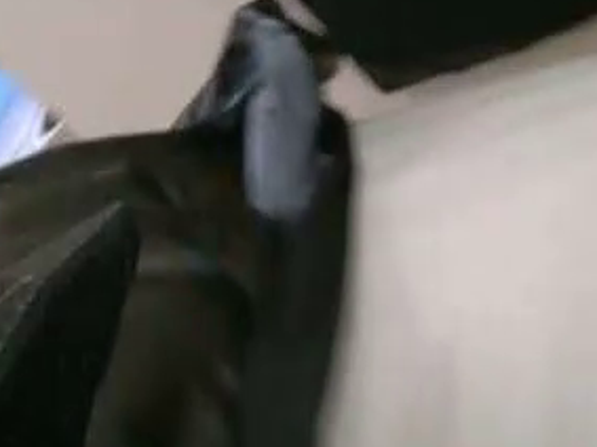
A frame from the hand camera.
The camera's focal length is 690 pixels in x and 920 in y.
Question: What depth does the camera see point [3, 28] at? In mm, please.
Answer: 728 mm

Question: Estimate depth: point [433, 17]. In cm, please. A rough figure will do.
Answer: 48 cm

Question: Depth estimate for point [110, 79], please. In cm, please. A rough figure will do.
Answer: 73 cm

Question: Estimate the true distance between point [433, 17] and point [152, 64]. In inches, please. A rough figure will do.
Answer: 12 in

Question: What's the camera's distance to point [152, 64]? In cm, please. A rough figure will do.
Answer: 68 cm

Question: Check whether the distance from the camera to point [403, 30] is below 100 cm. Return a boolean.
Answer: true

